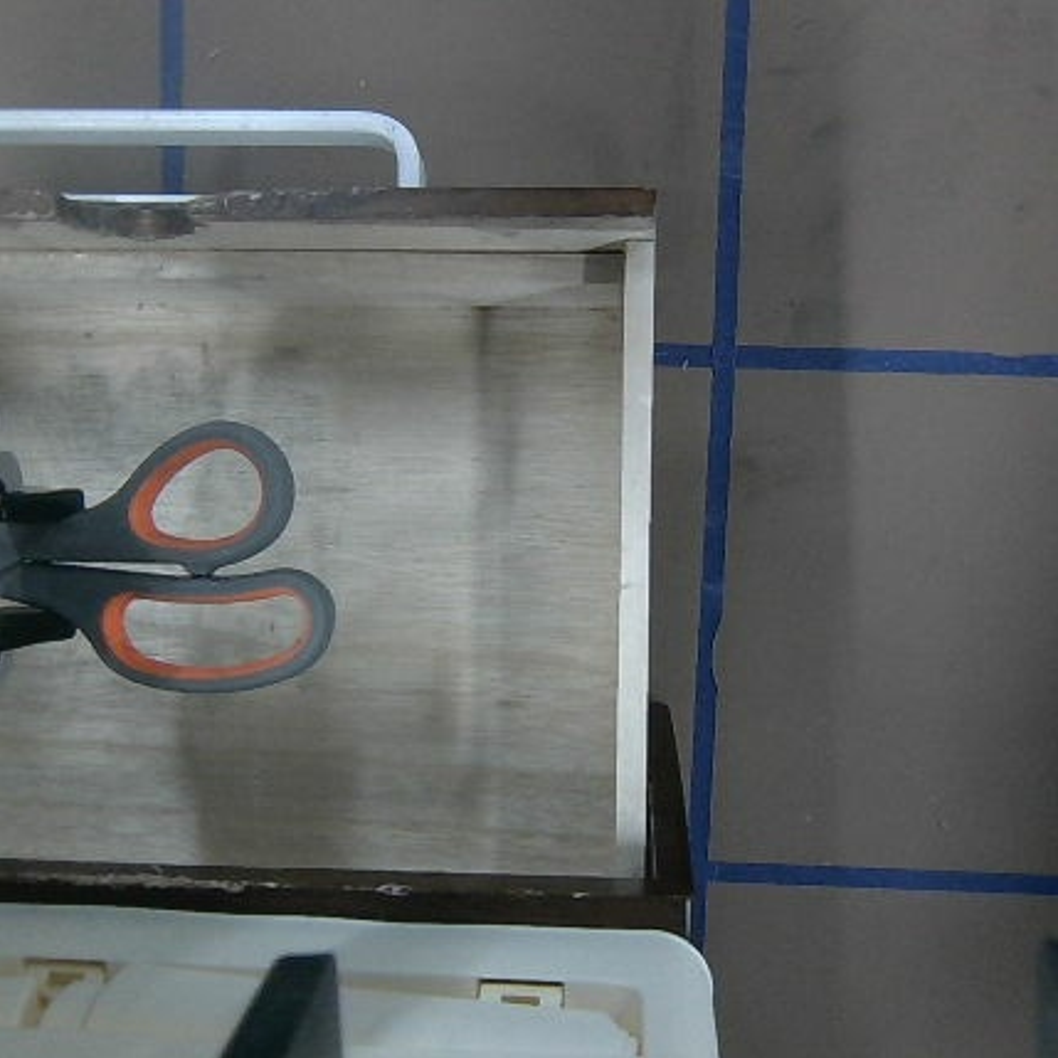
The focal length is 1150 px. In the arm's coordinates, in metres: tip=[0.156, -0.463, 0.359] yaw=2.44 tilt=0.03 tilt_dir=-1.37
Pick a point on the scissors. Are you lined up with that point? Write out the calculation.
Scissors: pixel (43, 543)
Where the gripper would land: (656, 691)
Error right in the picture ≈ -0.181 m
Error up in the picture ≈ 0.050 m
Picture right, in the arm's axes = (cos(yaw), sin(yaw)) = (cos(2.44), sin(2.44)) = (-0.764, 0.645)
Picture up, in the arm's axes = (-sin(yaw), cos(yaw)) = (-0.645, -0.764)
Move = error right × picture right + error up × picture up = -0.181 × (-0.764, 0.645) + 0.050 × (-0.645, -0.764) = (0.106, -0.155) m
Target = tip + move = (0.156, -0.463) + (0.106, -0.155) = (0.262, -0.618) m
Length of the move = √(0.106² + (-0.155)²) = 0.188 m
Lined up (within 0.02 m)? 0.188 ≥ 0.02, so no
